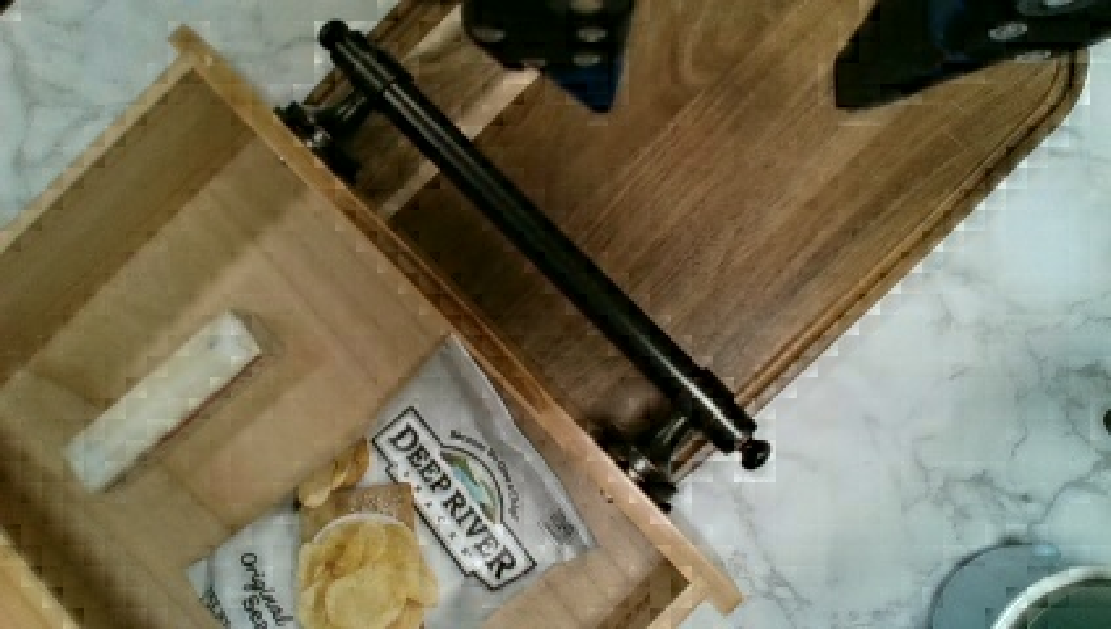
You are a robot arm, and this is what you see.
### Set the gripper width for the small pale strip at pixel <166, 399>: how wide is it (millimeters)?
32 mm

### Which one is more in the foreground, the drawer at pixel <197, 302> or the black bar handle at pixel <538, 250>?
The black bar handle

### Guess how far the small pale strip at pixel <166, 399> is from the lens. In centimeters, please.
42.3 cm

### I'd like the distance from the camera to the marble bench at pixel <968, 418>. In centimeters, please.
44.4 cm

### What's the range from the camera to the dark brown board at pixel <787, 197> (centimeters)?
45.3 cm

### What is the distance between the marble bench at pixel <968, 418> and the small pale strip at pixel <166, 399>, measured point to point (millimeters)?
429 mm

